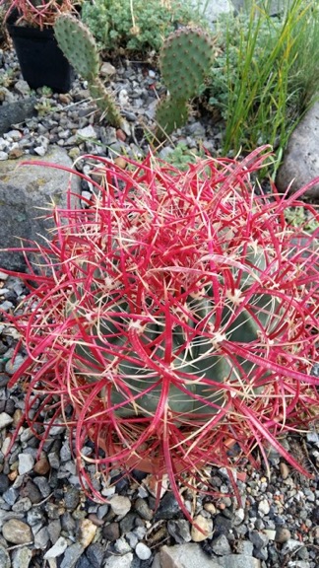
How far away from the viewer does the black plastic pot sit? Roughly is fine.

The black plastic pot sits about 1260 mm away.

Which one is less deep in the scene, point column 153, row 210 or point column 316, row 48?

That would be point column 153, row 210.

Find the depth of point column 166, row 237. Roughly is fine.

834 mm, roughly.

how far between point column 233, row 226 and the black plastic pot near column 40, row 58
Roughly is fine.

Straight line: 537 mm.

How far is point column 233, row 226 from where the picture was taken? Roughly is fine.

I'd say 857 mm.

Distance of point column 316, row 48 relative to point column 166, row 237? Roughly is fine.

Straight line: 590 mm.

